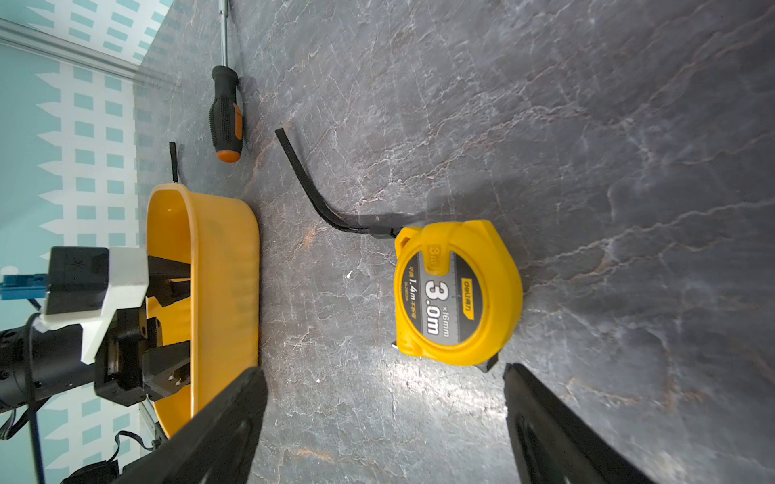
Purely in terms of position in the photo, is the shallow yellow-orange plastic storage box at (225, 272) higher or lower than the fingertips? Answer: higher
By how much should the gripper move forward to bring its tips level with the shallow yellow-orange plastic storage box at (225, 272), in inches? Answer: 5.6 inches
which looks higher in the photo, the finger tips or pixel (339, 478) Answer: the finger tips
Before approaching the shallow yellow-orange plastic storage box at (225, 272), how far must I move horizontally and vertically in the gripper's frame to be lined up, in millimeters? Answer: left 144 millimeters and down 52 millimeters
